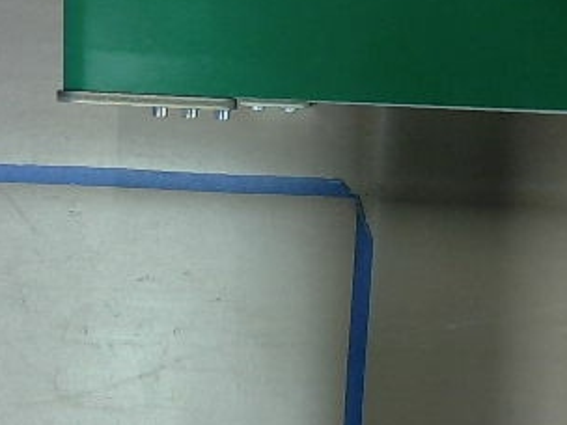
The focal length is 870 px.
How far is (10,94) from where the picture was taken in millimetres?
458

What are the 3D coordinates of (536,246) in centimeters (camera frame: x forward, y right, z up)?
(46.8, 13.7, -1.9)

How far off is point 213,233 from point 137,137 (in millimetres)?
65

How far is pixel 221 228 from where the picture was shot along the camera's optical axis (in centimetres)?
46.9

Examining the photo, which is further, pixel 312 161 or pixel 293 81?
pixel 312 161

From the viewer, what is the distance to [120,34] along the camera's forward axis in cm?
38.9

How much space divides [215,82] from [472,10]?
0.389ft

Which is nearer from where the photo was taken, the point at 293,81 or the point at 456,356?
the point at 293,81

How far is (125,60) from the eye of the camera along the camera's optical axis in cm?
39.1

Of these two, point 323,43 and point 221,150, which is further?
point 221,150

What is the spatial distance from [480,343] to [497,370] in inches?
0.73

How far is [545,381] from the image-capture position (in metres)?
0.483

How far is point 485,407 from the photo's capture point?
48.6 centimetres

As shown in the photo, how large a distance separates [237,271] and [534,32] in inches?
7.76

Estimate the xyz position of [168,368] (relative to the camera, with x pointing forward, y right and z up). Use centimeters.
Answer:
(48.5, -6.4, -8.7)

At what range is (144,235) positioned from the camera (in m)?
0.471

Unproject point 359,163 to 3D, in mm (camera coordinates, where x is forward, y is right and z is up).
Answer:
(461, 40, 26)

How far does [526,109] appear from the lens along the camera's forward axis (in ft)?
1.281

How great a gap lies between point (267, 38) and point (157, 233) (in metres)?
0.136

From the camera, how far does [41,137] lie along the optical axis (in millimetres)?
461
